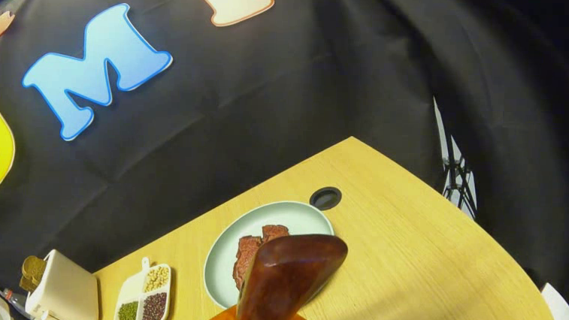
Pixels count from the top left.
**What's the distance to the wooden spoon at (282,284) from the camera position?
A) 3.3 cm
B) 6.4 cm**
B)

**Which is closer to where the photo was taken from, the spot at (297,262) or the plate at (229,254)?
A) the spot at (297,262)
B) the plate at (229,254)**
A)

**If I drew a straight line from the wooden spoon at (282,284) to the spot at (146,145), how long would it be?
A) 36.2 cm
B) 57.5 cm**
B)

